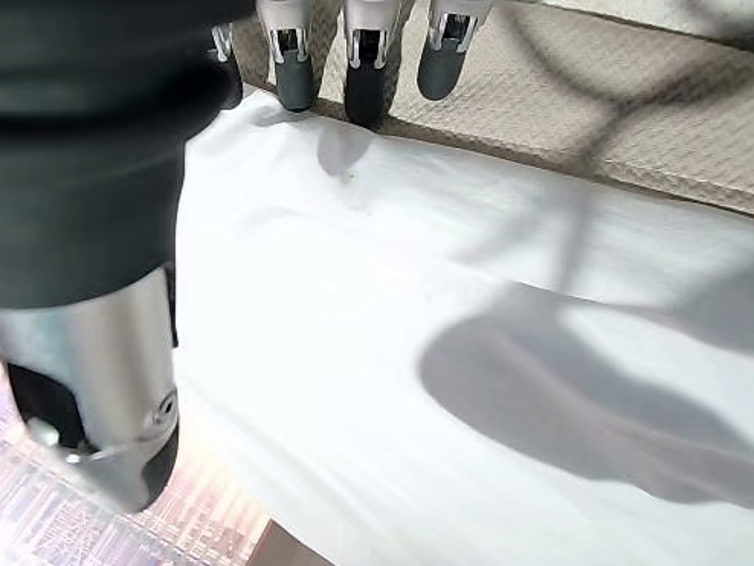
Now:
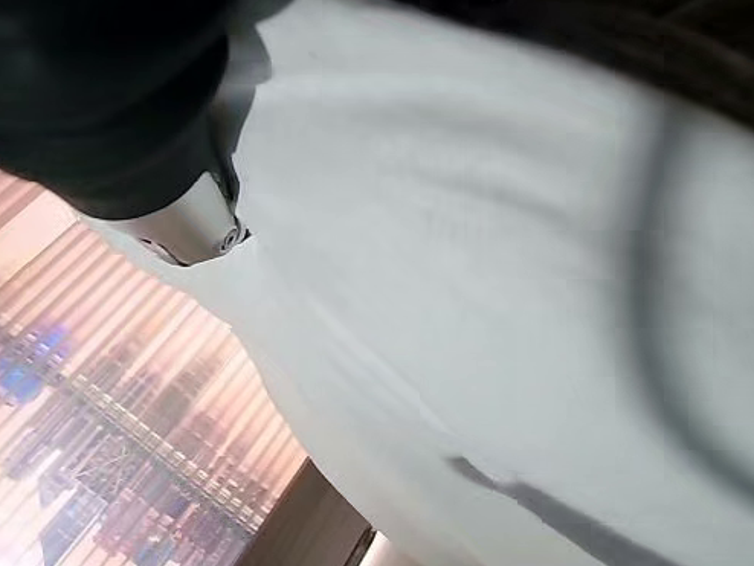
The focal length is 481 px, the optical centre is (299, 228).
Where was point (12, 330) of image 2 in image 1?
out of view
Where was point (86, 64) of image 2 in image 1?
on the gripper
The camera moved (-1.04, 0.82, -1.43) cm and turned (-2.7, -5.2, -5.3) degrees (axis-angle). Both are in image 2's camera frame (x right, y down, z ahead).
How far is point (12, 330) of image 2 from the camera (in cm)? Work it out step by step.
Match in image 1: out of view, so can't triangulate
Depth ≈ 99.8 cm
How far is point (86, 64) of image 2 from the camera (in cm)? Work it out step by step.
Match in image 1: it moves with the camera, so can't triangulate
Depth ≈ 4.5 cm
